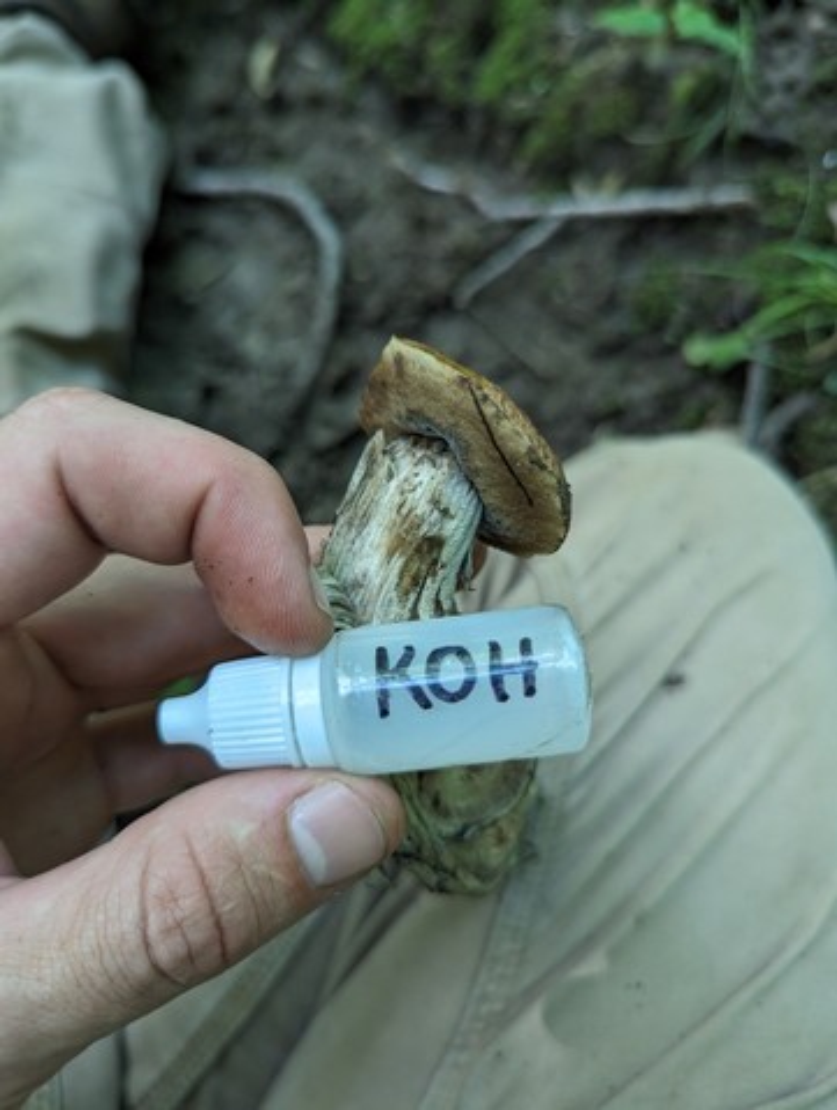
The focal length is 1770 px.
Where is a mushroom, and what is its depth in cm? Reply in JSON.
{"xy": [427, 557], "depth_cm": 28.5}
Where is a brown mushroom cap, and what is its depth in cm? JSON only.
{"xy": [474, 443], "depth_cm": 27.3}
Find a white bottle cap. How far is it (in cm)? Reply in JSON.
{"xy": [253, 714], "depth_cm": 25.1}
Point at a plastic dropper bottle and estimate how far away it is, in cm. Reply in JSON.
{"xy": [399, 698], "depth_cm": 25.5}
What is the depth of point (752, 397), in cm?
41.9
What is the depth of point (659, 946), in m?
0.305
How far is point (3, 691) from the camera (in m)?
0.296
